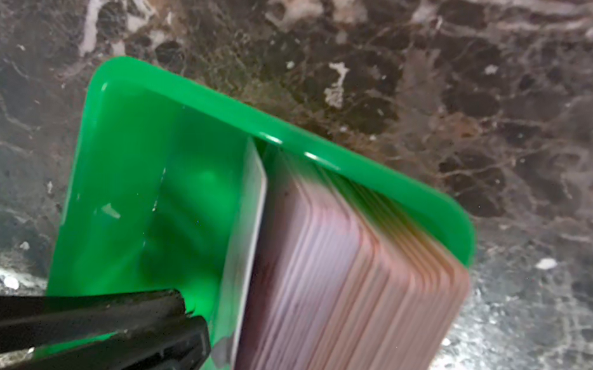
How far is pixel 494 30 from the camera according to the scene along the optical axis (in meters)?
0.12

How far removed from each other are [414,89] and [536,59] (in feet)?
0.10

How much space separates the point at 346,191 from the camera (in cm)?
9.6

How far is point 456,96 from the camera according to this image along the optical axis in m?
0.13

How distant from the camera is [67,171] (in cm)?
15.8

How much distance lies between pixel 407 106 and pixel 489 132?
22 mm

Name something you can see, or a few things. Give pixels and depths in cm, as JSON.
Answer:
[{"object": "credit cards", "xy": [354, 314], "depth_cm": 8.8}]

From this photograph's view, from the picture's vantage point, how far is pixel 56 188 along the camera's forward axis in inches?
6.31

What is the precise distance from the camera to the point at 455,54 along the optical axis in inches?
4.86

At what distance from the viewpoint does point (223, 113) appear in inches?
3.82

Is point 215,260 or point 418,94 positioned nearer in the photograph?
point 418,94

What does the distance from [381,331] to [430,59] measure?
0.238 feet

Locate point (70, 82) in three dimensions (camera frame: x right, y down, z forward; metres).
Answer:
(-0.086, -0.036, 0.148)

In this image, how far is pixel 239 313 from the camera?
0.10 m

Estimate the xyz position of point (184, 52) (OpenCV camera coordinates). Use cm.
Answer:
(-3.8, -4.1, 13.7)

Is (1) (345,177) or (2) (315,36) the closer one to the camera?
(1) (345,177)

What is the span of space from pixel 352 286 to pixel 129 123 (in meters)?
0.07
